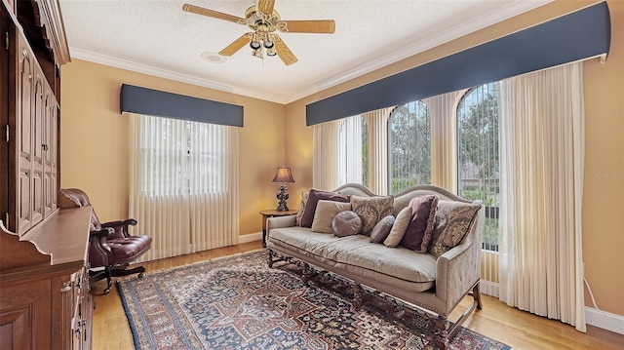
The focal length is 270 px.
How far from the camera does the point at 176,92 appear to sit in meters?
4.03

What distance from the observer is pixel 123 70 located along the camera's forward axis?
11.7ft

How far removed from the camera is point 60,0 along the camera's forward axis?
2283 millimetres

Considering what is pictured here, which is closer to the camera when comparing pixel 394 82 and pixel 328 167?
pixel 394 82

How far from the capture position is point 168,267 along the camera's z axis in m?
3.46

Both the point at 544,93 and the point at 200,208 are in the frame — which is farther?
the point at 200,208

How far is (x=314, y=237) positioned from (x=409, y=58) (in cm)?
241

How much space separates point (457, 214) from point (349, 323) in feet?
4.15

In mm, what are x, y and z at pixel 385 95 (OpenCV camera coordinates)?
(922, -1002, 3375)

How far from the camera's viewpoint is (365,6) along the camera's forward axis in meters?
2.41

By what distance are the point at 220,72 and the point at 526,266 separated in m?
4.25

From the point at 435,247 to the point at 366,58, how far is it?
2460mm

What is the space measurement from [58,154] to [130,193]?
1438 mm

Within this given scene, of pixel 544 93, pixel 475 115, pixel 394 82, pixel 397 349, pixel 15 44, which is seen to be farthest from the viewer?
pixel 394 82

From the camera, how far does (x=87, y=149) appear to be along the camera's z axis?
130 inches

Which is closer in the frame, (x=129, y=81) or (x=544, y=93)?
(x=544, y=93)

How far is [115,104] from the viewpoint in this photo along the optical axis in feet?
11.6

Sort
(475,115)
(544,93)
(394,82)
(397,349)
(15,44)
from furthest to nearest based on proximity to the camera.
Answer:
1. (394,82)
2. (475,115)
3. (544,93)
4. (397,349)
5. (15,44)

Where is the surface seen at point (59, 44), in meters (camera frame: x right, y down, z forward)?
(-1.87, -0.97, 1.99)

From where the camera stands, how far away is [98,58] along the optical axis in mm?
3357

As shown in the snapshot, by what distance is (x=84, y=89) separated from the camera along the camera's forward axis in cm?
329

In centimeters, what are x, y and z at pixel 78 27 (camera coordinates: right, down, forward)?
(-237, -149, 273)

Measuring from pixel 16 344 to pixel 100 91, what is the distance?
349 cm
